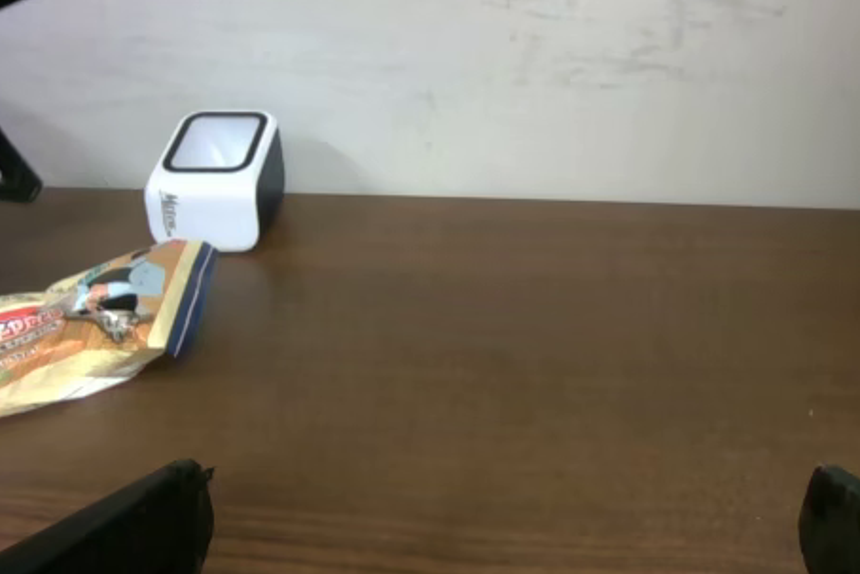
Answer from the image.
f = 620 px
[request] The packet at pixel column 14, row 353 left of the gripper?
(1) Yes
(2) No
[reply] (1)
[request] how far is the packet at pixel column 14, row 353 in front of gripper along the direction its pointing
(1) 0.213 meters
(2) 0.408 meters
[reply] (1)
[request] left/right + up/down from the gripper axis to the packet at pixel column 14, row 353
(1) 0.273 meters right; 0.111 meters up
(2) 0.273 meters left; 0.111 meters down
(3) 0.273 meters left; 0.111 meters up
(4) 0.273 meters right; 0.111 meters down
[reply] (2)
